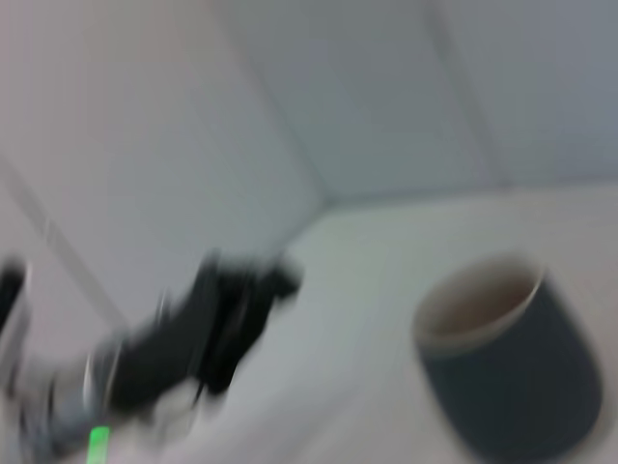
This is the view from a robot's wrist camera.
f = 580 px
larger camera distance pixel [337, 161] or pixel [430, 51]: pixel [337, 161]
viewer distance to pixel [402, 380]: 18 inches
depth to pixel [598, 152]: 21 inches
